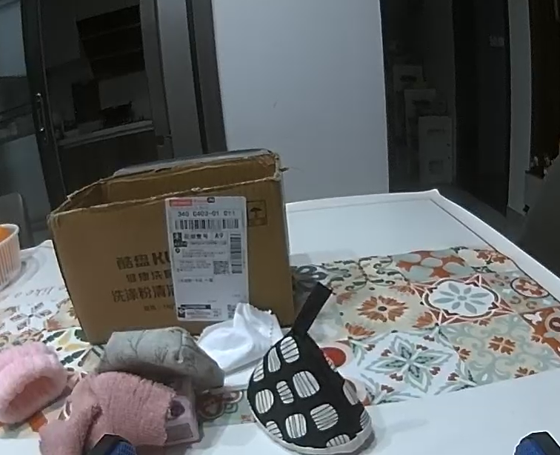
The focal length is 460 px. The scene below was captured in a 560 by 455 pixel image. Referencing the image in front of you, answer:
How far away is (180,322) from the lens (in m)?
0.44

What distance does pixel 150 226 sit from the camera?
40.7cm

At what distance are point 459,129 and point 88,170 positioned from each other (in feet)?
9.86

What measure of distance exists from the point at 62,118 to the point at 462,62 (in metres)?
3.33

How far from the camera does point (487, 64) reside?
2907 mm

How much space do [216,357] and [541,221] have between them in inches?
20.38

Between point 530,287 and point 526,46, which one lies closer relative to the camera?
point 530,287

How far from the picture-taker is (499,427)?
27.5cm

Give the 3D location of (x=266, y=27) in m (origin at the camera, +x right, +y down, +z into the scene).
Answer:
(-0.060, -0.706, 1.496)

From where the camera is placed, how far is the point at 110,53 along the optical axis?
135.47 inches

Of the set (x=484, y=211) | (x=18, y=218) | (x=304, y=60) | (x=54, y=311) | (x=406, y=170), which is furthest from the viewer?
(x=406, y=170)

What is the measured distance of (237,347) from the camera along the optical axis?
38.5 cm

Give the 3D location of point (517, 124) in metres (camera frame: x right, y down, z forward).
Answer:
(1.443, -0.694, 2.526)

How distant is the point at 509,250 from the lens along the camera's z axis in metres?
0.55

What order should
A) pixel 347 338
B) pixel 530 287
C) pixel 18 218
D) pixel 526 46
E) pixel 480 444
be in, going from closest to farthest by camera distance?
pixel 480 444, pixel 347 338, pixel 530 287, pixel 18 218, pixel 526 46

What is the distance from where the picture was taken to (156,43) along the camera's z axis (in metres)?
1.73

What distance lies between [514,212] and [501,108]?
714mm

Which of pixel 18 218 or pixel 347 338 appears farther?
pixel 18 218

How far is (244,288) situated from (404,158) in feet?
11.34

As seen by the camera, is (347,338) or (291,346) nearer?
(291,346)

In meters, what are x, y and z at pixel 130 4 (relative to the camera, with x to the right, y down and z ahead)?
(-1.229, -1.850, 3.276)

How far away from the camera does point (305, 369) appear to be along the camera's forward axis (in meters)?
0.28

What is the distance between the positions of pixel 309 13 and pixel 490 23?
1.95m
